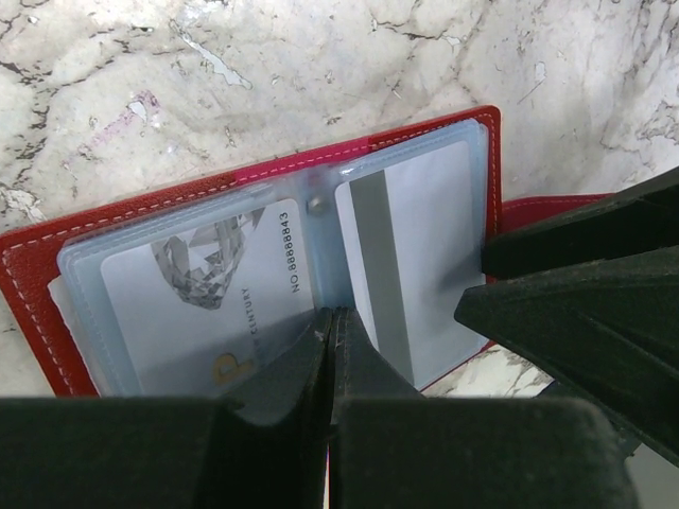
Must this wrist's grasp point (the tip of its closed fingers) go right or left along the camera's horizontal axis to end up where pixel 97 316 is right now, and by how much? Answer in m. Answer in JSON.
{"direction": "left", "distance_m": 0.054}

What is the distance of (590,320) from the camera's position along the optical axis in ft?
0.42

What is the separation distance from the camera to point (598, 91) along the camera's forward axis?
20.4 cm

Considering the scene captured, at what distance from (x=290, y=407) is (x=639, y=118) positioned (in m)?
0.24

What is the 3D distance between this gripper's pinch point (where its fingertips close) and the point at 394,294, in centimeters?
2.1

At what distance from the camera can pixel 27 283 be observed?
0.347 ft

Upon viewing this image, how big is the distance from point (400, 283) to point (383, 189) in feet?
0.11

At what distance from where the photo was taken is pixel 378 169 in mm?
136

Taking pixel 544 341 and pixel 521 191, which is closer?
pixel 544 341

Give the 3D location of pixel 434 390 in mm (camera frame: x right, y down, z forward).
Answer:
(42, 60, 198)

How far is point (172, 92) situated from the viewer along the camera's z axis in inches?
4.53

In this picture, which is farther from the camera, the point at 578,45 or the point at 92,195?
the point at 578,45

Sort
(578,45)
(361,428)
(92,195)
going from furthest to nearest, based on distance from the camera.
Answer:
(578,45)
(92,195)
(361,428)

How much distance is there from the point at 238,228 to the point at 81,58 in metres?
0.05

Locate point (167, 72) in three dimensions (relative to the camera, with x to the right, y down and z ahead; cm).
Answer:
(-4.2, -4.4, 11.3)

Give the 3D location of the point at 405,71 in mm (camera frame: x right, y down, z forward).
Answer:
(22, -59, 148)

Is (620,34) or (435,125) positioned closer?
(435,125)

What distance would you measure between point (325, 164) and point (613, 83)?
0.518 ft

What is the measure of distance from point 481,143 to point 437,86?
2.5 centimetres

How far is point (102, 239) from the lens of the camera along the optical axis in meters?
0.11

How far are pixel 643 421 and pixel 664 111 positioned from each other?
188 mm

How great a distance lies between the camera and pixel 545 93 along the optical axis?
7.29 inches

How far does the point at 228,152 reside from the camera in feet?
0.41

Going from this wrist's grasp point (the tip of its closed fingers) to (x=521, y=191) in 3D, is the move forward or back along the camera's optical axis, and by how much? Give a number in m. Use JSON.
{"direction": "forward", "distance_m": 0.044}

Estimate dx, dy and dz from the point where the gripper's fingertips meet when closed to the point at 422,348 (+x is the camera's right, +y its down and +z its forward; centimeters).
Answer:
(3.2, 1.4, 2.0)

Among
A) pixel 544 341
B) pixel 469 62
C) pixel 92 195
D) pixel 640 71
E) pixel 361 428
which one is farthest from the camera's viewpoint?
pixel 640 71

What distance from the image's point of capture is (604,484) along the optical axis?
2.9 centimetres
